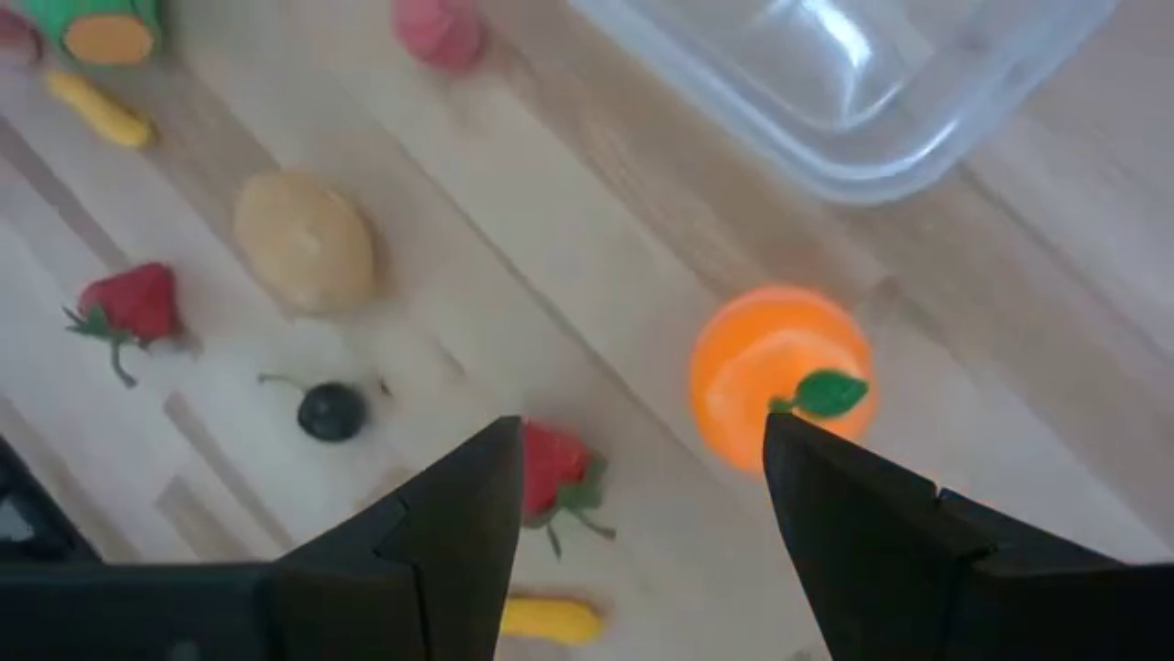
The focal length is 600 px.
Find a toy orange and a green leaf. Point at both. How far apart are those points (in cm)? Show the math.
Toy orange: pixel (780, 351), depth ≈ 15.5 cm
Green leaf: pixel (833, 392), depth ≈ 15.2 cm
Difference in the image plane ≈ 1.6 cm
Depth difference = 15.5 - 15.2 = 0.3 cm
Distance = √(difference in the image plane² + depth difference²) = √(1.6² + 0.3²) = 1.6 cm
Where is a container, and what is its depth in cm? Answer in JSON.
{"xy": [857, 89], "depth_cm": 17.8}
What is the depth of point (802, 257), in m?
0.191
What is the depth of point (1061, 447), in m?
0.178
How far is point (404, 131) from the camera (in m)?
0.223
